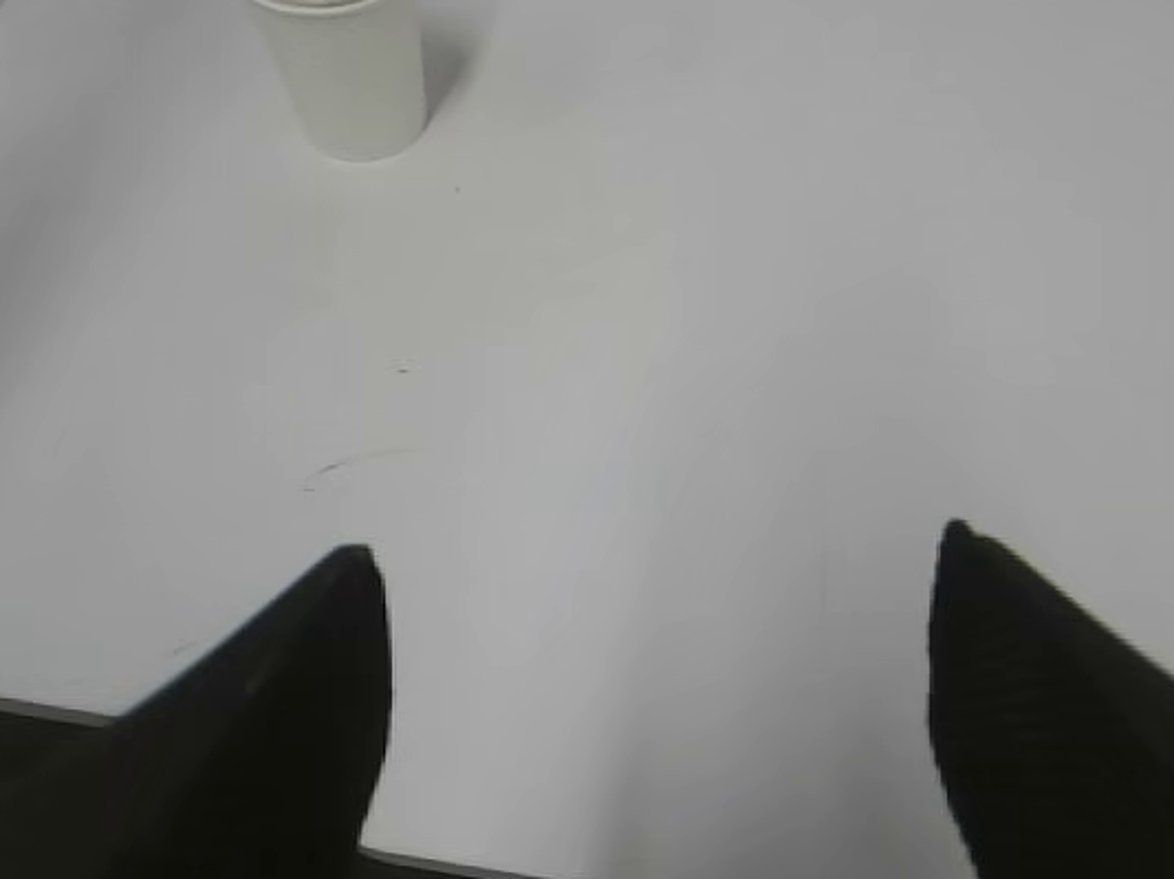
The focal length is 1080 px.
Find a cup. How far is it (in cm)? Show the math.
Location: (333, 20)
Opposite edges: (261, 34), (419, 23)
Size in pixels = sqrt((419 - 261)**2 + (34 - 23)**2) = 158 px
True size ~ 6.0 cm
Distance = focal length * true size / size in pixels = 1080 * 6.0 / 158 = 41.0 cm
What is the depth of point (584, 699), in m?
0.344
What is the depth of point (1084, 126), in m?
0.502
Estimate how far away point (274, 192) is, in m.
0.461
